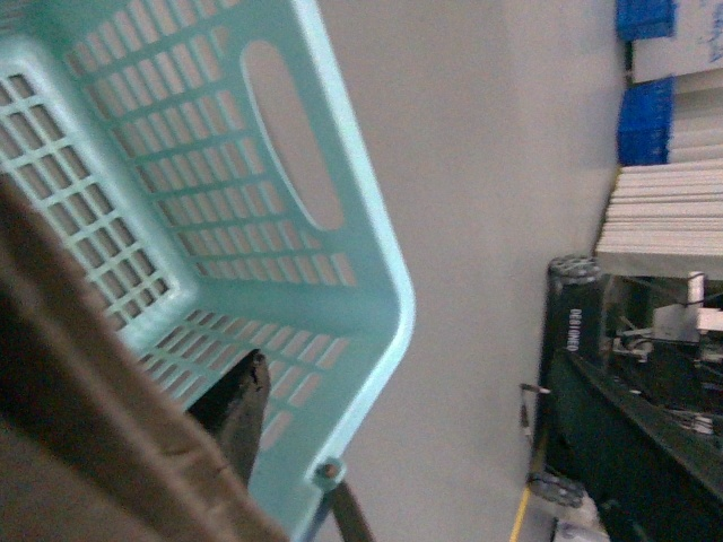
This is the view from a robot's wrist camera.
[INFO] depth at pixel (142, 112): 28.5 cm
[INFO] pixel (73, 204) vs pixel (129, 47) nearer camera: Pixel (129, 47)
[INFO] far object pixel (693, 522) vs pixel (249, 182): Pixel (249, 182)
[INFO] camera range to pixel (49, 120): 29.3 cm
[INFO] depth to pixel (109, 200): 32.5 cm
